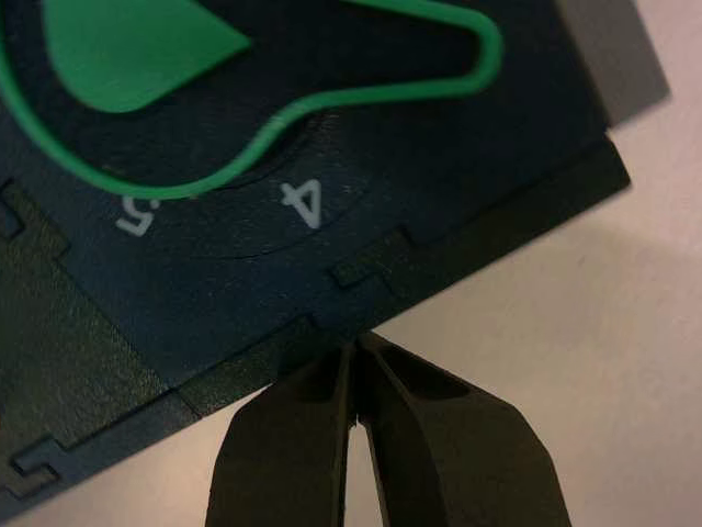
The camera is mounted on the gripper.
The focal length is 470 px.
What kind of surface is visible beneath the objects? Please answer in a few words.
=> A plain, pale surface
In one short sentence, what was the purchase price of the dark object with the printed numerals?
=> The photo does not show what the object cost, so I cannot tell.
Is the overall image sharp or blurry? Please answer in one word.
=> Blurry
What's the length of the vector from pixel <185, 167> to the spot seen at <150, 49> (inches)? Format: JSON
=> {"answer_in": 0.8}
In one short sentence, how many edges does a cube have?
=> A cube has twelve edges.
